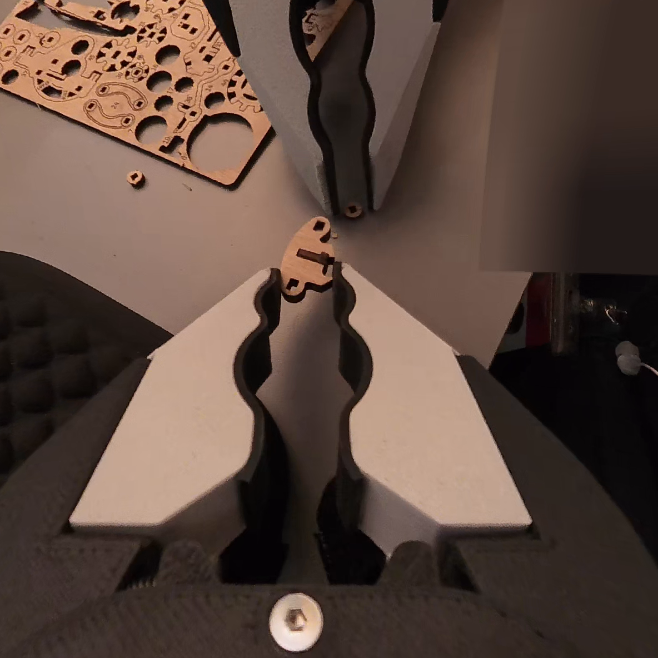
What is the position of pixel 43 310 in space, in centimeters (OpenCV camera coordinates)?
(-10.8, -0.7, 16.4)

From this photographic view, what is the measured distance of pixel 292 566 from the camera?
14.9 cm

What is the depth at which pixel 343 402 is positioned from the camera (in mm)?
162

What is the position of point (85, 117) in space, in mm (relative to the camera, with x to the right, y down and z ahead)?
(-120, -104, 210)

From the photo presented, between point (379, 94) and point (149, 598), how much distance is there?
0.151 metres

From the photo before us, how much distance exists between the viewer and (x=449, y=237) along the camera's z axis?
0.175m

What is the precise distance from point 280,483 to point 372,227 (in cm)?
10.3

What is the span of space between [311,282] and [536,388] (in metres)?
0.218

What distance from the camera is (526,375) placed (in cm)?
31.3

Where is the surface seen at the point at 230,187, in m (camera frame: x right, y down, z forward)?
(-0.044, -0.063, 0.193)

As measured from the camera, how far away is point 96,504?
66 millimetres

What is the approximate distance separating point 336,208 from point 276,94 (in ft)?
0.154

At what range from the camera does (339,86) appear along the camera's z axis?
202 millimetres

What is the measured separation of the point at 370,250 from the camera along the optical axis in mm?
177

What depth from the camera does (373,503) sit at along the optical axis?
2.80 inches

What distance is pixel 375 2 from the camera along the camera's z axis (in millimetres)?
136
